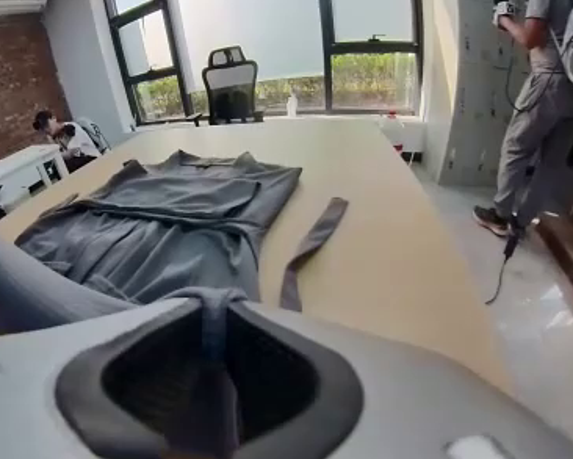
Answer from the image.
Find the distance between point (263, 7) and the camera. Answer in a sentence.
Point (263, 7) sits about 1.73 metres away.

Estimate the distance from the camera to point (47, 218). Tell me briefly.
Around 0.33 metres.

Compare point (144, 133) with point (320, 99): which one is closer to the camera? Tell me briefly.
Looks like point (144, 133).

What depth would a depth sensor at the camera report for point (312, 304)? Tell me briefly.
About 0.27 metres.

